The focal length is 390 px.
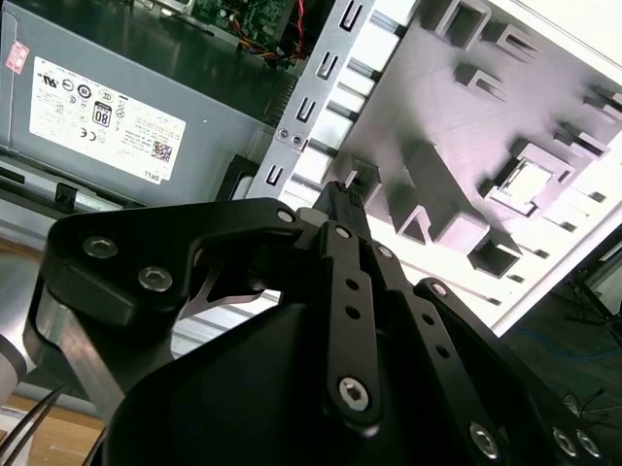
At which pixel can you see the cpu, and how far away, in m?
(527, 181), 0.361 m

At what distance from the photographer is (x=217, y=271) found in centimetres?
10.4

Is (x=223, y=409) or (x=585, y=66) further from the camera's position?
(x=585, y=66)

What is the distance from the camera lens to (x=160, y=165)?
215 mm

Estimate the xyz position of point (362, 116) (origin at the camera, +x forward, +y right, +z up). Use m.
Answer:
(0.350, 0.048, 0.104)

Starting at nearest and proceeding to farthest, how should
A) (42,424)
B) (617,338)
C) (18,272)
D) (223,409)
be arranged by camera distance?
(223,409), (18,272), (42,424), (617,338)

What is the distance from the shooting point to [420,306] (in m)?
0.099

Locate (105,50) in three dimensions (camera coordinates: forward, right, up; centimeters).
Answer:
(18.5, -10.0, 8.8)

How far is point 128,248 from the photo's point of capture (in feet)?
0.259

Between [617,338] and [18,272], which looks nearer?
[18,272]

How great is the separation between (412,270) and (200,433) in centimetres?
41.5

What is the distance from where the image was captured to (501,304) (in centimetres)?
47.0

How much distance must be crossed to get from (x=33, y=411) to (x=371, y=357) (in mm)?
559

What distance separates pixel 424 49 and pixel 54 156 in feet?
0.924

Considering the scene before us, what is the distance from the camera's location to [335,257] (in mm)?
105

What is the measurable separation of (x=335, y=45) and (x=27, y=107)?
0.164 m

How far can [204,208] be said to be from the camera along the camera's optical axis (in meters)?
0.103

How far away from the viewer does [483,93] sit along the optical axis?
0.327 metres
